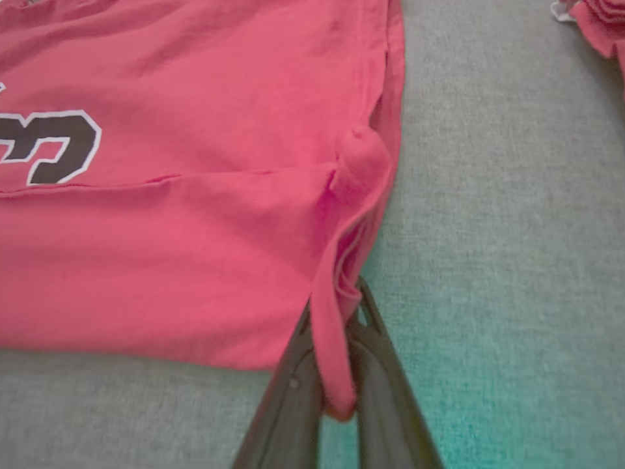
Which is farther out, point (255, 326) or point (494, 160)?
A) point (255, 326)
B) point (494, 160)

B)

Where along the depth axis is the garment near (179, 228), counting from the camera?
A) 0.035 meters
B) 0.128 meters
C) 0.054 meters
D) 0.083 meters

B)

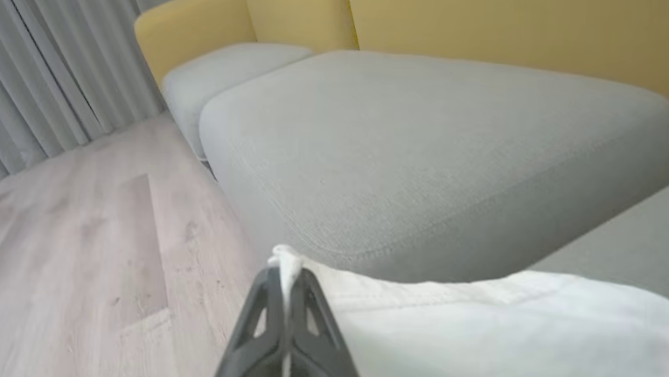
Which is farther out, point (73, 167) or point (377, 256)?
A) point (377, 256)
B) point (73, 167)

B)

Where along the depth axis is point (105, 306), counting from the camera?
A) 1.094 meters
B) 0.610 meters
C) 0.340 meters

A)

